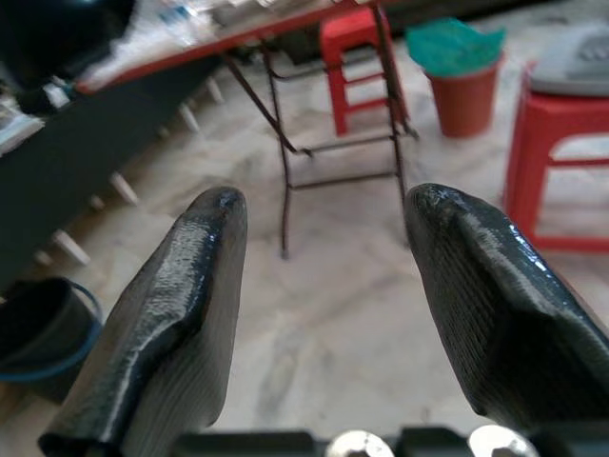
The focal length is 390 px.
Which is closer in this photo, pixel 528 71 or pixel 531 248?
pixel 531 248

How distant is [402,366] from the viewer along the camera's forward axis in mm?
877

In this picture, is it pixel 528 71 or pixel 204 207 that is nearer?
pixel 204 207

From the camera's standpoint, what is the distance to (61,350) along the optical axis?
979mm

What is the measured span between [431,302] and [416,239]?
0.053 ft

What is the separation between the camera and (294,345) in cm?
101.0

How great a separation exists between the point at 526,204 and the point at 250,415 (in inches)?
31.60

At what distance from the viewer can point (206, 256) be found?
0.208 ft

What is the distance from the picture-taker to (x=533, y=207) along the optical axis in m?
0.869

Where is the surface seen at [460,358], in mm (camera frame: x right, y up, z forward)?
(29, -24, 71)

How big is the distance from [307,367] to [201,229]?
948 millimetres

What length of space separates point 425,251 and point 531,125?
88.0 centimetres

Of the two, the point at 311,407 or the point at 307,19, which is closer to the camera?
the point at 307,19

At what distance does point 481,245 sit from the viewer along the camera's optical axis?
6.4 cm

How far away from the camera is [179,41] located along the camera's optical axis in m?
0.774

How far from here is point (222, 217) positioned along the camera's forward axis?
7.4 cm

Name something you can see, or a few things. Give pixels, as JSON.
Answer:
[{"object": "orange bin", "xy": [463, 86]}]

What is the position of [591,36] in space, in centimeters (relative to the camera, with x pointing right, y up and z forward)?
(57.8, 38.5, 77.9)
